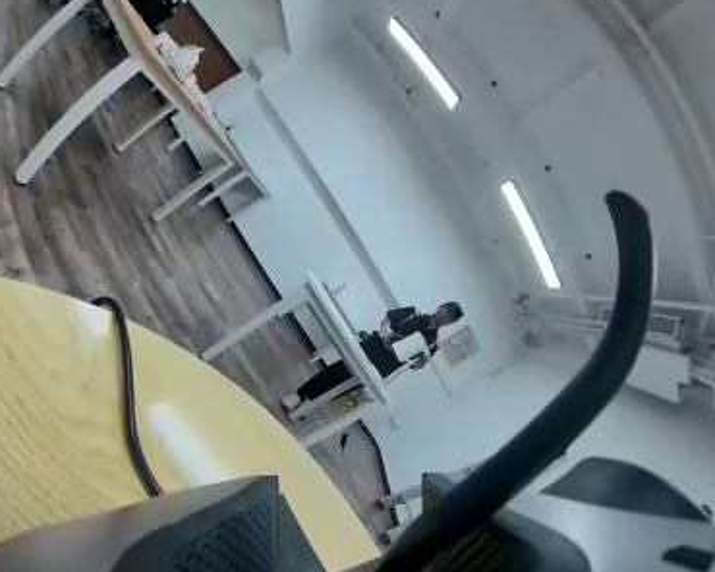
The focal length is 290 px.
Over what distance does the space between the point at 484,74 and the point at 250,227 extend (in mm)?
3822

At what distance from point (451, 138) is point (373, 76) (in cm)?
177.1

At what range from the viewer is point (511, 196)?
2.966m

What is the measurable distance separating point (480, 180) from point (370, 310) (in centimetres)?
254.2

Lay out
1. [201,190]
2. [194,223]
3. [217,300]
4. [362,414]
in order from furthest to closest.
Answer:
[201,190], [194,223], [217,300], [362,414]

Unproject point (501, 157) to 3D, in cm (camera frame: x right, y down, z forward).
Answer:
(184.4, -169.8, 350.6)

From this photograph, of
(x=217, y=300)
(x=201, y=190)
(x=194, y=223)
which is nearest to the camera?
(x=217, y=300)

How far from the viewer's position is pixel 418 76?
3.842 m

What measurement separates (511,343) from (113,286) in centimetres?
517.1

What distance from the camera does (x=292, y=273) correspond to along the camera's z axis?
14.706ft

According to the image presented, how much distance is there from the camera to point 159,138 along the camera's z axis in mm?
3433

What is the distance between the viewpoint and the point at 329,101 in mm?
4481

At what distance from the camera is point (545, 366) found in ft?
12.706

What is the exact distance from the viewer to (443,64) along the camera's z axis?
11.024 ft

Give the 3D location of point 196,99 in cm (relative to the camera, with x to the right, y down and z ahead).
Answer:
(-89.5, -109.1, 142.7)

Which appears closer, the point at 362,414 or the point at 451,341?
the point at 362,414

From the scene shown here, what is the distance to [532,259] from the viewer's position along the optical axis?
3.900 metres

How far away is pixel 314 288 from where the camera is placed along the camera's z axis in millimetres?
1641

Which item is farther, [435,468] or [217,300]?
[435,468]

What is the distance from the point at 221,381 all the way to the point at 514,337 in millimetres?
5174

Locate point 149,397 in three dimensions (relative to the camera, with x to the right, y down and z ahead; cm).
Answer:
(-14.9, 7.5, 17.1)

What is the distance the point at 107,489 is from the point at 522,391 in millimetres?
4555

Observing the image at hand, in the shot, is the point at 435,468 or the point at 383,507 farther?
the point at 435,468
